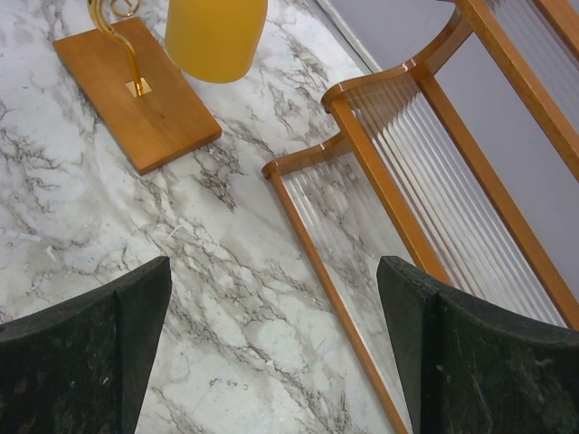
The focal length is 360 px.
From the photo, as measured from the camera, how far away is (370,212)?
51.2cm

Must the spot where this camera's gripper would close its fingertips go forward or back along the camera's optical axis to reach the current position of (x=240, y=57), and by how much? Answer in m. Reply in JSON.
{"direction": "forward", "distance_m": 0.154}

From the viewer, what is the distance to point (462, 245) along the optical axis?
0.54 m

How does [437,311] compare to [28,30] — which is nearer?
[437,311]

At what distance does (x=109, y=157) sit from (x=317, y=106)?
1.008 ft

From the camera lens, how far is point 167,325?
1.300 feet

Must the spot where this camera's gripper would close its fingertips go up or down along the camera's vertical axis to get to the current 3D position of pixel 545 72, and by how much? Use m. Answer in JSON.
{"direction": "up", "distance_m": 0.137}

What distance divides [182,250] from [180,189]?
79 millimetres

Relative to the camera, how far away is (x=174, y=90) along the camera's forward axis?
0.48 metres

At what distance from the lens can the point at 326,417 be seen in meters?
0.41

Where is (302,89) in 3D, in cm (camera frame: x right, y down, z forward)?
(1.8, -20.4, 55.8)

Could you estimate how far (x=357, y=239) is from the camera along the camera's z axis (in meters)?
0.49

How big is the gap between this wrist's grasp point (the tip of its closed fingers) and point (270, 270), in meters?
0.30

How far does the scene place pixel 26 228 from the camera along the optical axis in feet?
1.28

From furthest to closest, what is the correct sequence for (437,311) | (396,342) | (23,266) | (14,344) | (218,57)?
(23,266) → (218,57) → (396,342) → (437,311) → (14,344)

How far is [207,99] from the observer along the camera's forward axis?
1.665 ft

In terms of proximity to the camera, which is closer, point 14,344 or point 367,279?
point 14,344

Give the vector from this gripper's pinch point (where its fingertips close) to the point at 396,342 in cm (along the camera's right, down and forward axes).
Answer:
(4.4, 2.6, -2.3)

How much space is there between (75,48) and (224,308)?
1.272ft

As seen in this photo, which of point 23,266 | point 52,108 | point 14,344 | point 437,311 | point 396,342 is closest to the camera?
point 14,344

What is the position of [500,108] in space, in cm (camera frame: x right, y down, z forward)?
(29.5, -15.4, 49.6)

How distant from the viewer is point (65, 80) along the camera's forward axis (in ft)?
1.51

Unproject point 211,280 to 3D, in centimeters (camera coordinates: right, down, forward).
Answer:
(-9.5, 7.4, 42.4)

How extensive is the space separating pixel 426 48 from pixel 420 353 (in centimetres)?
35.0

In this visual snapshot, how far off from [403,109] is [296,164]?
5.98 inches

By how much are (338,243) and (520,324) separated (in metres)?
0.41

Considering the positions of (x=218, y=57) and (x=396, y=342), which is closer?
(x=396, y=342)
